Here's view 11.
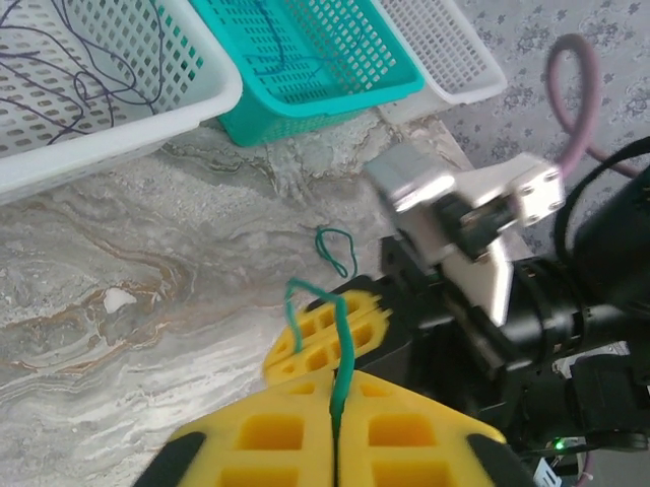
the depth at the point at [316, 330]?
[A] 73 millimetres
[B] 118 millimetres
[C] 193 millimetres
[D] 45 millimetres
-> C
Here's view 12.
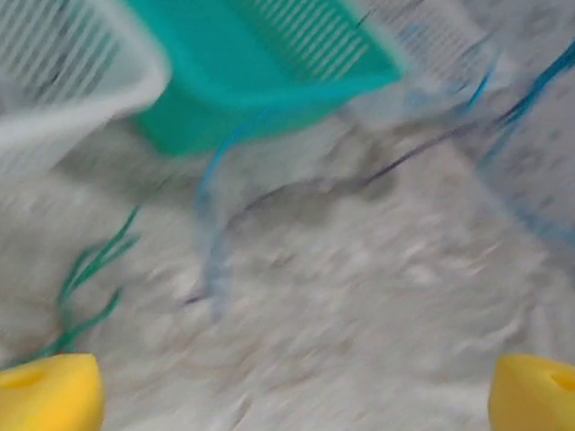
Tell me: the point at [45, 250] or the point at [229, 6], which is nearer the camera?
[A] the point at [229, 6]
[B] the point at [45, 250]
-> B
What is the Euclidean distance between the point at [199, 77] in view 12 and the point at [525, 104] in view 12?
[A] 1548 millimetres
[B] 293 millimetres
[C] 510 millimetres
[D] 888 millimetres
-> C
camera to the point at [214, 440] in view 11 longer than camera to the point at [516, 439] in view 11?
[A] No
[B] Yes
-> A
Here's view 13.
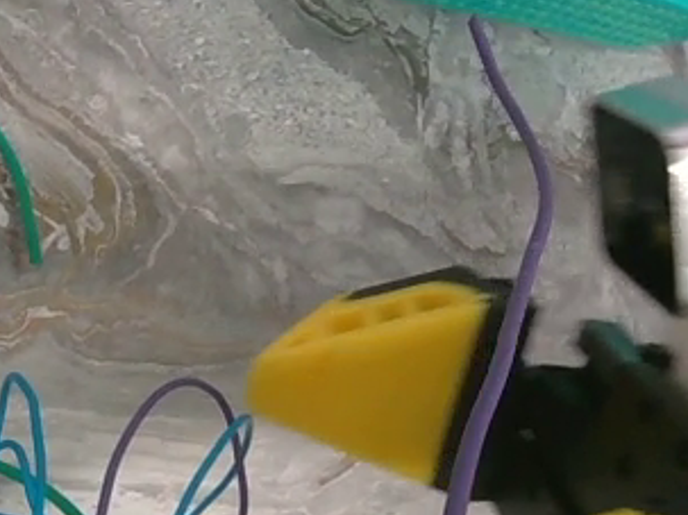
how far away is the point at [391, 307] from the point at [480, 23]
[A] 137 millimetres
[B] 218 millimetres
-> B
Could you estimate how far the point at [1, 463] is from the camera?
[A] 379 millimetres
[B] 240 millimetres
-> B
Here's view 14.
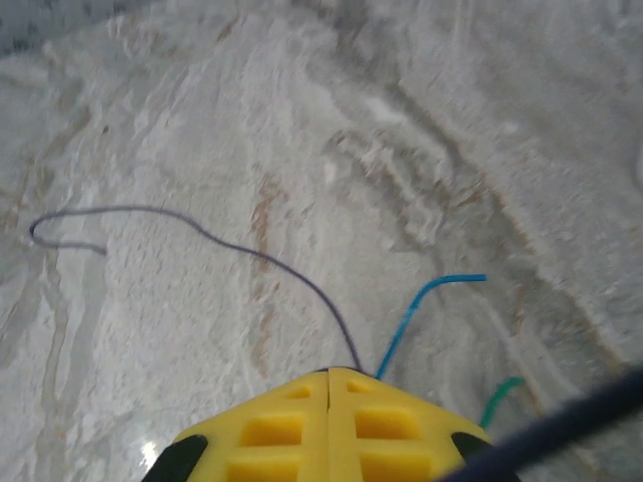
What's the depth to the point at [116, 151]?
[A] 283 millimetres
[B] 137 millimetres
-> A
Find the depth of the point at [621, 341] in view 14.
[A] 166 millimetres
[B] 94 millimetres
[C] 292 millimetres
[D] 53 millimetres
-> A
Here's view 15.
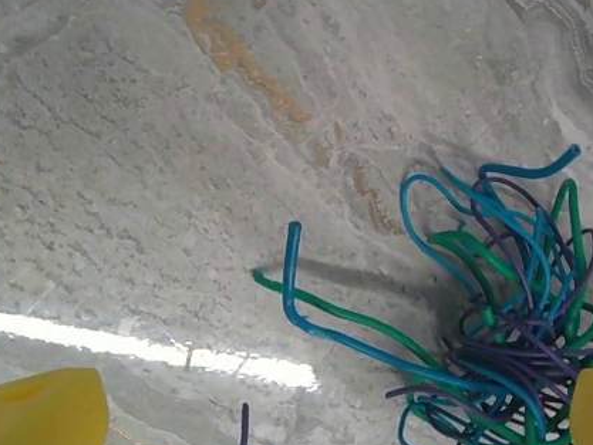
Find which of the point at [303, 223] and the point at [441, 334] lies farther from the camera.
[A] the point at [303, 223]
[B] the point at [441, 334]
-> B
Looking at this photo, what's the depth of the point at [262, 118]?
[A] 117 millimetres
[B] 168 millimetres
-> B
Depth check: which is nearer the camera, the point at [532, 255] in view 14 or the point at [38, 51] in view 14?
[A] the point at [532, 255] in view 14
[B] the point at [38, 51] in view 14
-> A
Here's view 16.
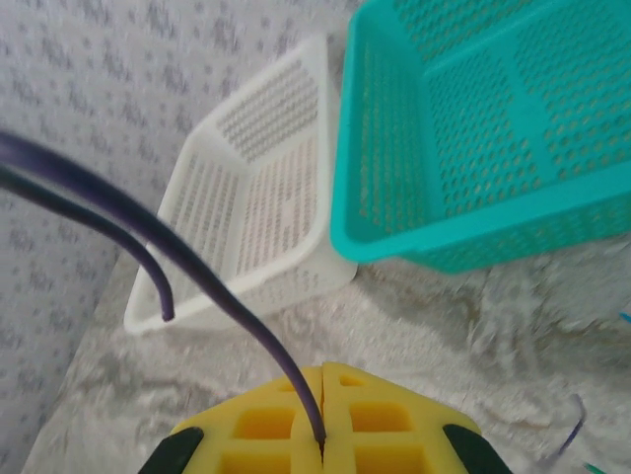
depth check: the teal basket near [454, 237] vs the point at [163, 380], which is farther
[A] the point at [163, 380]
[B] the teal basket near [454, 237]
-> A
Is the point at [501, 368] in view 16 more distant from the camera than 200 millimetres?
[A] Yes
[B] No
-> A
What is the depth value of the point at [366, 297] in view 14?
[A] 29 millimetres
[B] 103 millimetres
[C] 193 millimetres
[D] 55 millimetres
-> C
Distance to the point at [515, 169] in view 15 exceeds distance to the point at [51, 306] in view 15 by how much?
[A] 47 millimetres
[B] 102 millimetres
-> A
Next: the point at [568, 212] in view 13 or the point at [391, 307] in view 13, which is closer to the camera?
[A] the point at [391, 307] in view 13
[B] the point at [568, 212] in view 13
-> A
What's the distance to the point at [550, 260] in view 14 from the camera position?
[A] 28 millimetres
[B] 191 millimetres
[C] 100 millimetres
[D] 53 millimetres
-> B
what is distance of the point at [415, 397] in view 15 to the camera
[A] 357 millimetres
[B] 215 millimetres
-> B
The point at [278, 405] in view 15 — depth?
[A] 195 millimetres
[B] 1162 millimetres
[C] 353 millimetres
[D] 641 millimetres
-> A
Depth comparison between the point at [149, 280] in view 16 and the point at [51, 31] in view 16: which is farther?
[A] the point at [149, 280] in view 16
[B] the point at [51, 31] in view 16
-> B
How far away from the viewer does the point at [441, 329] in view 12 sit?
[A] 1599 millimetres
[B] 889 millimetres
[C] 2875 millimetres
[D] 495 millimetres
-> D
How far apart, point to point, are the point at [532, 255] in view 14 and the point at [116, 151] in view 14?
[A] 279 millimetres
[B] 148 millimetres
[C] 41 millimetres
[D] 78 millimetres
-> A
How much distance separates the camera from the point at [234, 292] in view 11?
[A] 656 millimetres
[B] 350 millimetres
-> B
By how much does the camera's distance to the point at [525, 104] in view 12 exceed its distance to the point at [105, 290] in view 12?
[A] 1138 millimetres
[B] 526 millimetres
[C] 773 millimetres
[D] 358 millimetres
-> D
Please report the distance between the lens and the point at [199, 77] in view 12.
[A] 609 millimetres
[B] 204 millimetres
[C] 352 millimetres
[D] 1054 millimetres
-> C
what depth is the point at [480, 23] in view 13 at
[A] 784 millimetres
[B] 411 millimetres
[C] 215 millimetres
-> B
